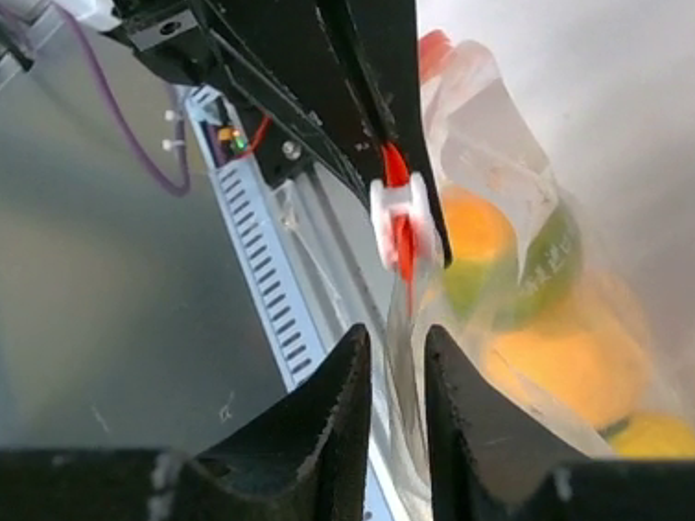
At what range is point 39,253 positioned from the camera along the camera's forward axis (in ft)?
2.365

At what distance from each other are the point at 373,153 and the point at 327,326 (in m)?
0.340

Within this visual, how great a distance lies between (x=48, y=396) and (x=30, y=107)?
319mm

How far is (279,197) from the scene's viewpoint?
554 millimetres

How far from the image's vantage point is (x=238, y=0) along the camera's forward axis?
0.143m

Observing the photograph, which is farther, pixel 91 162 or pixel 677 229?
pixel 91 162

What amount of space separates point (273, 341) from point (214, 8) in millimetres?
401

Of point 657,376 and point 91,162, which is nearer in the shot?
point 657,376

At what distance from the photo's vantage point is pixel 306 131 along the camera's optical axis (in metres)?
0.177

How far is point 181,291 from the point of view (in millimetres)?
595

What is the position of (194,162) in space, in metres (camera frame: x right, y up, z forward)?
(-0.128, 0.082, 0.618)

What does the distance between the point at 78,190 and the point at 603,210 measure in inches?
19.87

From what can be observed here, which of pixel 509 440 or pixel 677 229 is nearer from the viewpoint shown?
pixel 509 440

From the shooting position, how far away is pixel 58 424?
65.0cm

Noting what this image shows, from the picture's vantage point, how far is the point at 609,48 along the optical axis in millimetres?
425

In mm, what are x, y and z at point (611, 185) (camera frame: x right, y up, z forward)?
(153, 44, 407)

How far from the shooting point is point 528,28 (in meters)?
0.461

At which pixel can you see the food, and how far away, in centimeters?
(585, 363), 34.8 centimeters
